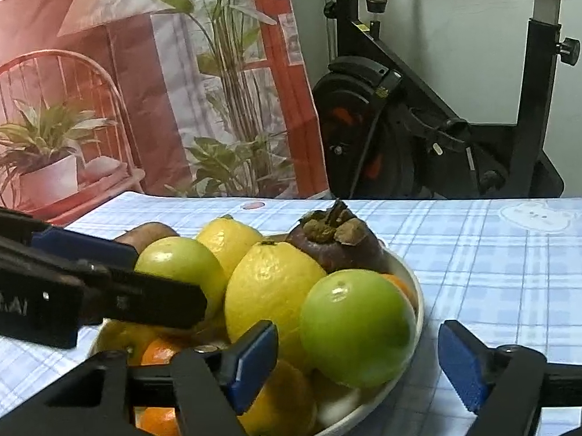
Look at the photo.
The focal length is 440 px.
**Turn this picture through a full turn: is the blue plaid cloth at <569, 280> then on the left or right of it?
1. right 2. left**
1.

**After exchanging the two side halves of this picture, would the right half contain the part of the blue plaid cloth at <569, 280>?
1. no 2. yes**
1.

